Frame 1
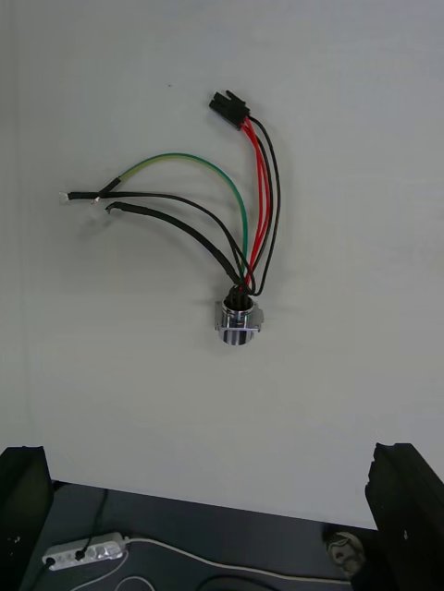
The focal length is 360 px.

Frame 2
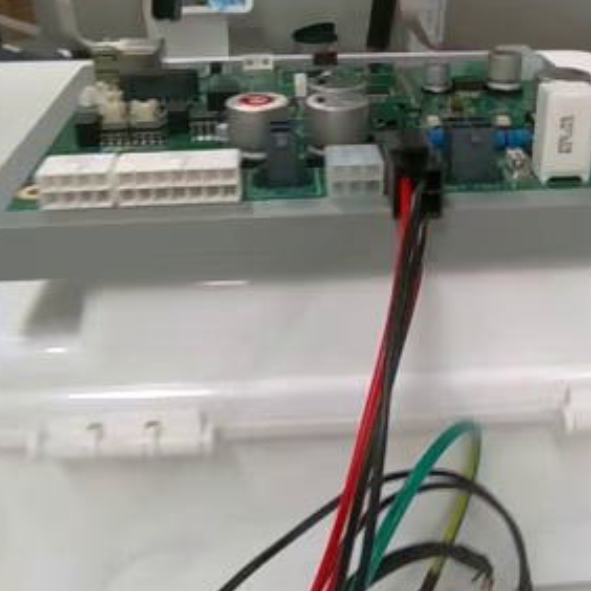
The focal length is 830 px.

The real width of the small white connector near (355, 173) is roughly 1.6 cm.
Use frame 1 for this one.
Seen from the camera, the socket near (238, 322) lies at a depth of 24.9 cm.
